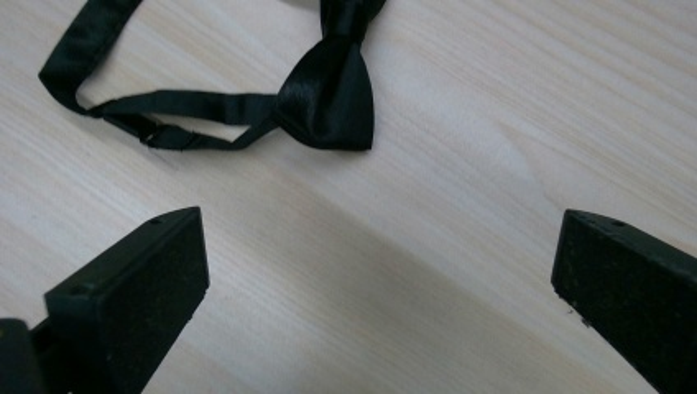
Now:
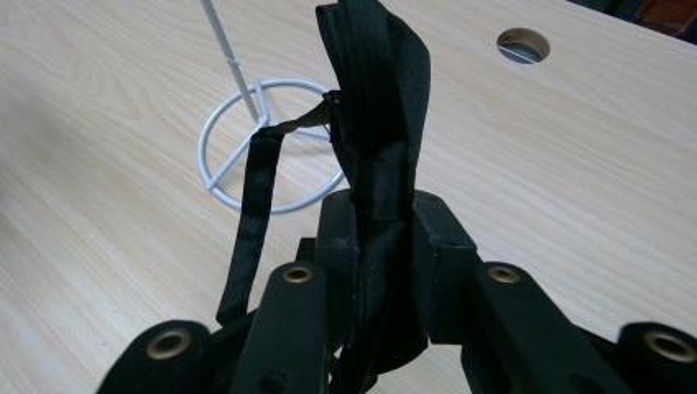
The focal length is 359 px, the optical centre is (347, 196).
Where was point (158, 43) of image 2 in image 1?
out of view
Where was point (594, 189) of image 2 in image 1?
out of view
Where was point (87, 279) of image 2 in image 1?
out of view
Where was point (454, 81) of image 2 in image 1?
out of view
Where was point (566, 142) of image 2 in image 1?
out of view
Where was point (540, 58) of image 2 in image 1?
out of view
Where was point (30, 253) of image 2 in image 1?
out of view
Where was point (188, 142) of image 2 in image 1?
out of view
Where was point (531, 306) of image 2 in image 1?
on the gripper
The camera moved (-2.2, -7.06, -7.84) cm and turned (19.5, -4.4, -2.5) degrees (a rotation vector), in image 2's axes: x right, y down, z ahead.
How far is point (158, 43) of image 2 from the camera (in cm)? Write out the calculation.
In image 1: out of view, so can't triangulate
Depth by eye ≈ 37.2 cm
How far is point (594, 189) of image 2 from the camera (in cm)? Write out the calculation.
In image 1: out of view, so can't triangulate
Depth by eye ≈ 27.2 cm
